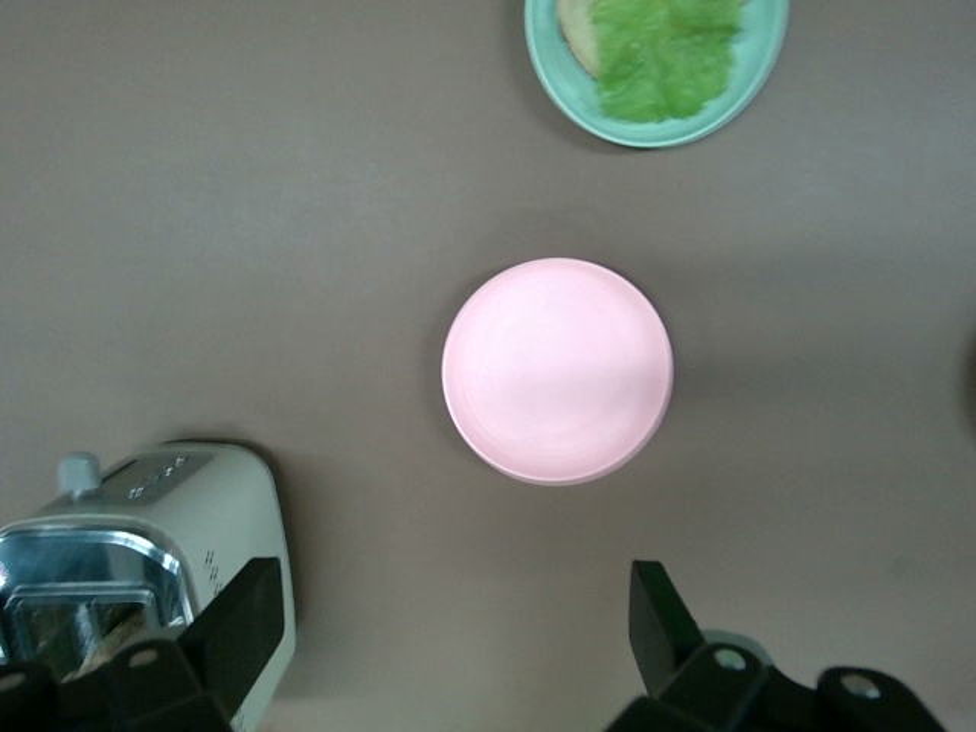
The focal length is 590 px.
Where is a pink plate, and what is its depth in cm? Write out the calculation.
Position in the image: (557, 366)
Endpoints: (476, 452), (637, 291)
Span in pixels = √((637 - 476)² + (452 - 291)²) = 228 px
Real span ≈ 19.9 cm
Distance = focal length × real span / span in pixels = 590 × 19.9 / 228 = 51.5 cm
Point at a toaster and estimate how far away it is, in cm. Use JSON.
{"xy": [116, 565], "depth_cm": 39.4}
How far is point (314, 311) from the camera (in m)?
0.527
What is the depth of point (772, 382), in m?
0.534
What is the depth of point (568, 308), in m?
0.519
